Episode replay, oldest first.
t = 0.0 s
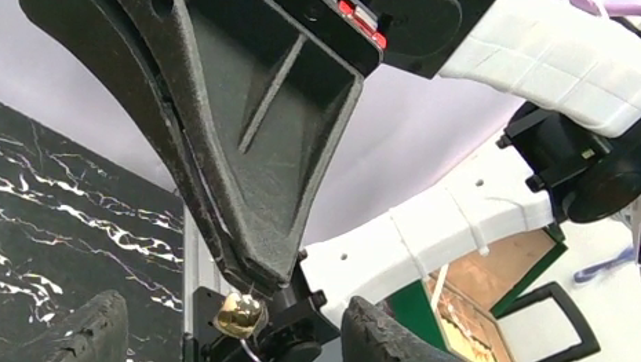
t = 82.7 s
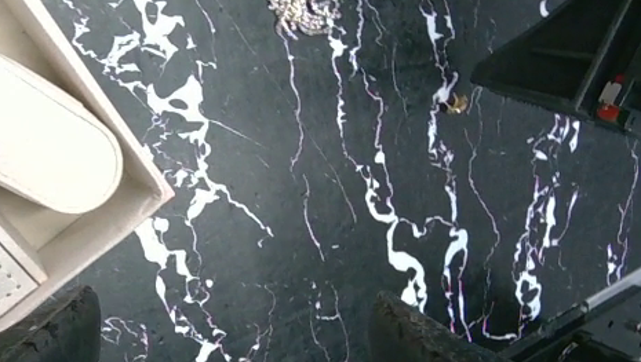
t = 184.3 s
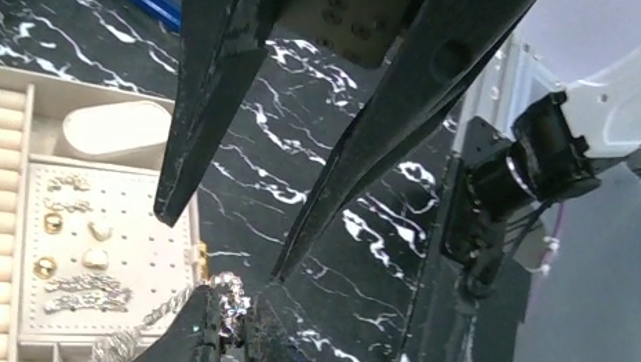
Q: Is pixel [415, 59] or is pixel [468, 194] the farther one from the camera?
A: Pixel [468, 194].
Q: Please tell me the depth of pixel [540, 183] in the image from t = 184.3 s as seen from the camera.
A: About 22.8 in.
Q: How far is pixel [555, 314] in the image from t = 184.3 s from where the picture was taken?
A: About 25.5 in.
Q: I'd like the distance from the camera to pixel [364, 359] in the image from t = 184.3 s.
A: About 19.2 in.
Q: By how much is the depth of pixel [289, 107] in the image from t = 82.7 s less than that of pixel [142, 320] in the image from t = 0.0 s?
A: 8.9 in.
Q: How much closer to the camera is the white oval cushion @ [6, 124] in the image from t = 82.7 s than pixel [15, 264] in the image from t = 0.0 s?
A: 12.3 in.
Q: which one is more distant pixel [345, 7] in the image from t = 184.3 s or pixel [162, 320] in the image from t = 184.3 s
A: Pixel [162, 320] in the image from t = 184.3 s.
